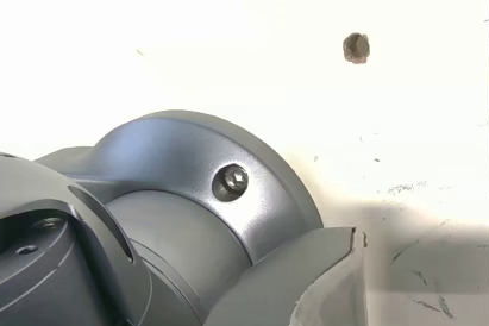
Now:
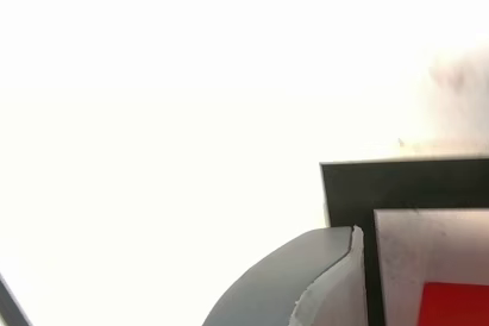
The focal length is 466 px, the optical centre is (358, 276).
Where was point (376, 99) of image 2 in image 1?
out of view
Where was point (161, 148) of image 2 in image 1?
out of view
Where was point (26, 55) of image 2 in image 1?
out of view
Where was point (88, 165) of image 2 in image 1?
out of view
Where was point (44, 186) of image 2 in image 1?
out of view
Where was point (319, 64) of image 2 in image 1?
out of view
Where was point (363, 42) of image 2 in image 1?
out of view
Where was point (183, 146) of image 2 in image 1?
out of view
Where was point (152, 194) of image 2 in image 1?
out of view
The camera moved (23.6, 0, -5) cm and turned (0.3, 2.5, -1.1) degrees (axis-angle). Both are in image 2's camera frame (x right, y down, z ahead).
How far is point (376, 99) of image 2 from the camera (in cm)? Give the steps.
In image 1: out of view, so can't triangulate
Depth by eye ≈ 14.2 cm
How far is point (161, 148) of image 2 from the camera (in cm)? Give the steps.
In image 1: out of view, so can't triangulate
Depth by eye ≈ 16.7 cm
